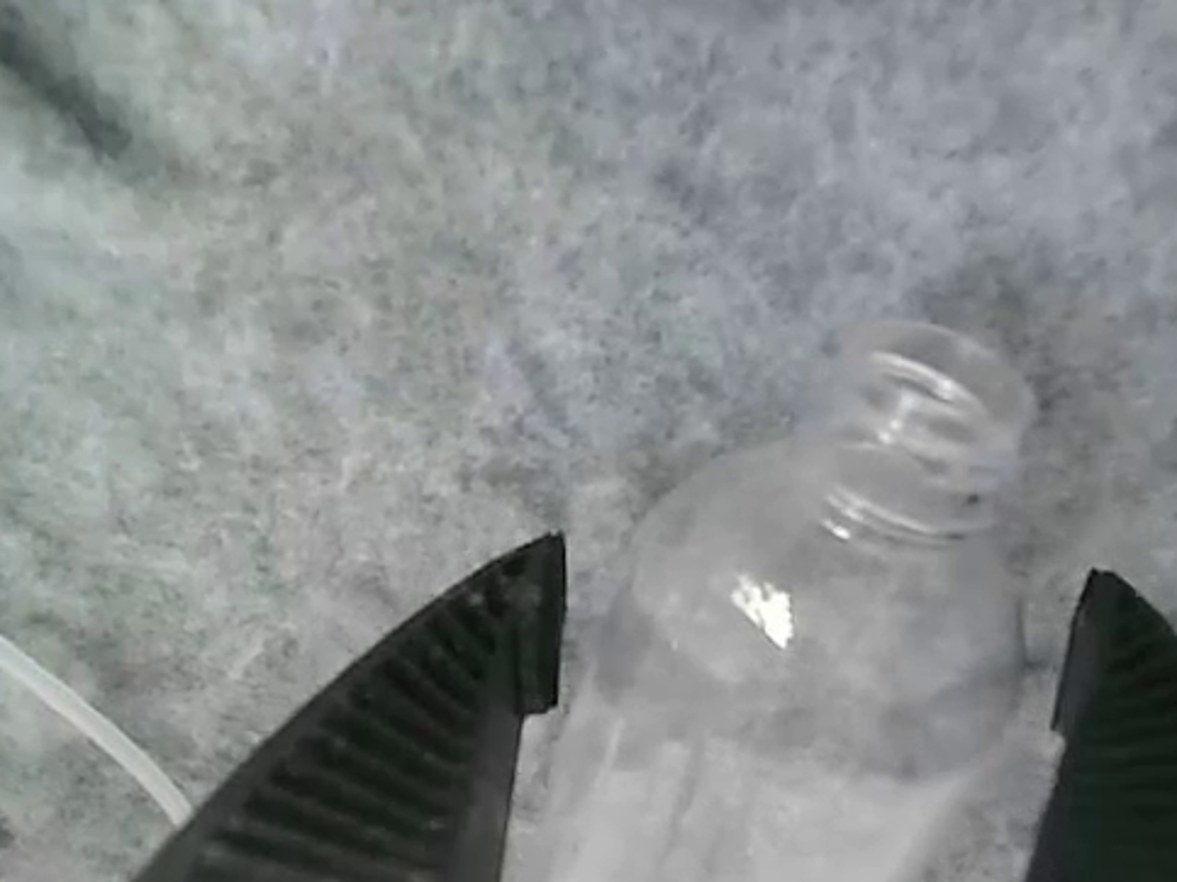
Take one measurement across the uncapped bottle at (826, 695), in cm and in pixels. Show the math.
Actual size ≈ 5.1 cm
Opposite edges: (609, 616), (989, 754)
Size in the image = √((989 - 609)² + (754 - 616)²) = 404 px
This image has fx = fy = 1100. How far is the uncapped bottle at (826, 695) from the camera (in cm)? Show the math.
Depth = focal length × actual size / size in the image = 1100 × 5.1 / 404 = 13.9 cm
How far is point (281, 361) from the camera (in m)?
0.127
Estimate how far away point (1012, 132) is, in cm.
10.8
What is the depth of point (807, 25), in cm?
10.6
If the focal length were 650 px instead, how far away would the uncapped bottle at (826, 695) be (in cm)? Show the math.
Depth = focal length × actual size / size in the image = 650 × 5.1 / 404 = 8.2 cm
